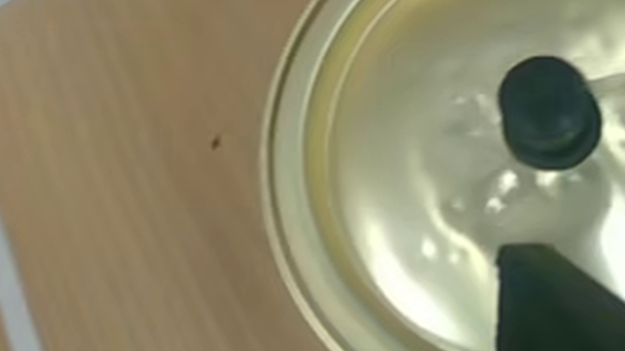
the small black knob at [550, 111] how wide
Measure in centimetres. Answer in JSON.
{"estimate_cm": 2.5}
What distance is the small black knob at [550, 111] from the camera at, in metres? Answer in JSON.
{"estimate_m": 0.231}
